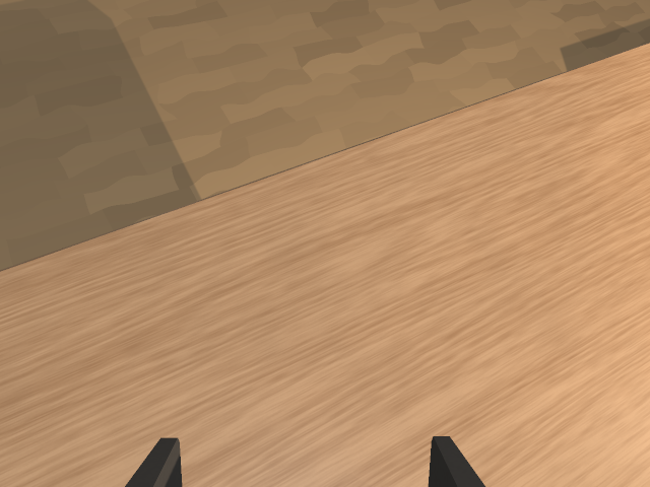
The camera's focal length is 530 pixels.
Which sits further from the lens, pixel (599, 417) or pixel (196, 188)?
Pixel (196, 188)
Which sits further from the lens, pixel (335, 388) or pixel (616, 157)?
Pixel (616, 157)
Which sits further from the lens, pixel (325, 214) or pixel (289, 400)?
Pixel (325, 214)
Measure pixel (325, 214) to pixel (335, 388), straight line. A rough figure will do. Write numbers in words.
Ten centimetres
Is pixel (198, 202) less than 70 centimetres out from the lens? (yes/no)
Yes
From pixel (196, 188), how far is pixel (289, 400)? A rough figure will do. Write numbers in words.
Eighty-seven centimetres
